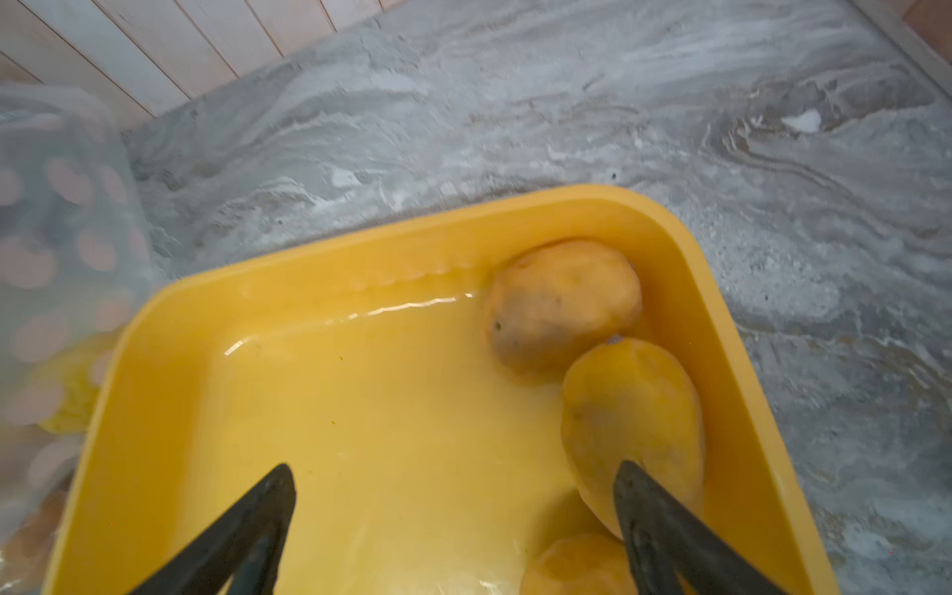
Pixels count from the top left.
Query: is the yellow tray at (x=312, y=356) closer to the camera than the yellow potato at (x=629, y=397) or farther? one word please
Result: farther
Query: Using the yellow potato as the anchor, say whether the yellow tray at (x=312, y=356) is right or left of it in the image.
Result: left
